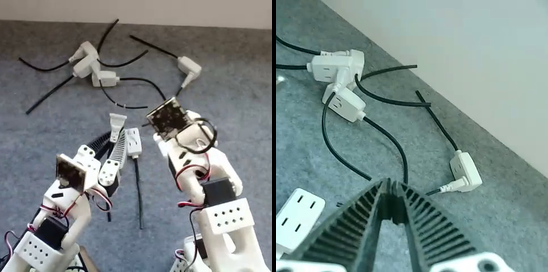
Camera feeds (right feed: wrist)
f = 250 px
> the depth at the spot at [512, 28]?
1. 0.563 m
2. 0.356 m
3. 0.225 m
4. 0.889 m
2. 0.356 m
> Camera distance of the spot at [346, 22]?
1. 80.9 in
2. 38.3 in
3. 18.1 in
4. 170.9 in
3. 18.1 in
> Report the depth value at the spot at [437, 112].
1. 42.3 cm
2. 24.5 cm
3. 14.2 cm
1. 42.3 cm
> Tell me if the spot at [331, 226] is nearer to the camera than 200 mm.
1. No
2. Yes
2. Yes
